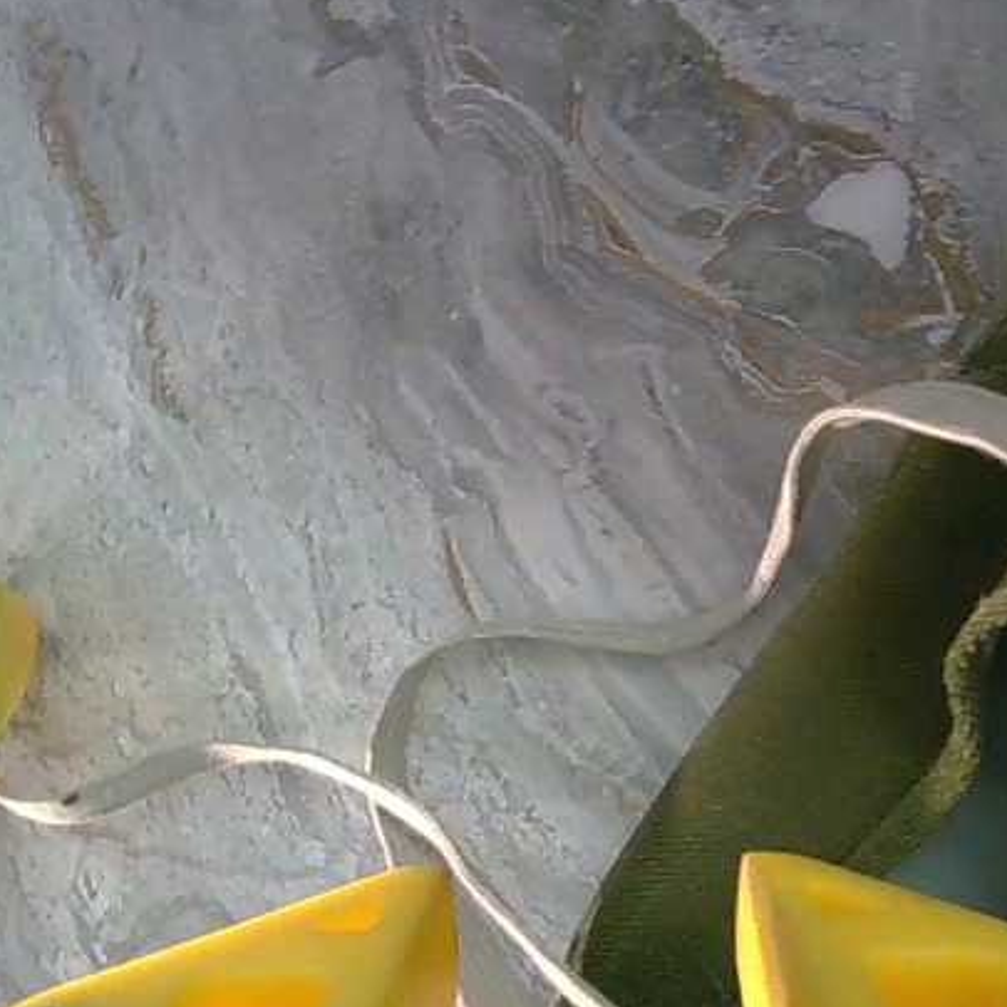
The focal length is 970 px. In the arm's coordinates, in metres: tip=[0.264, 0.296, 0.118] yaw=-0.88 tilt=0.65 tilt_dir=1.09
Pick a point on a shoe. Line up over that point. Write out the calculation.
Shoe: at (993, 723)
Spot straight below the gripper: (706, 822)
Error right in the image: about 0.041 m
Error up in the image: about 0.015 m
Image right, in the arm's axes = (cos(yaw), sin(yaw)) = (cos(-0.88), sin(-0.88)) = (0.637, -0.771)
Image up, in the arm's axes = (-sin(yaw), cos(yaw)) = (0.771, 0.637)
Move = error right * image right + error up * image up = 0.041 * (0.637, -0.771) + 0.015 * (0.771, 0.637) = (0.038, -0.022) m
New position = tip + move = (0.264, 0.296) + (0.038, -0.022) = (0.302, 0.274) m
Distance to move = sqrt(0.038^2 + (-0.022)^2) = 0.044 m
Lined up already (within 0.02 m)? 0.044 >= 0.02, so no
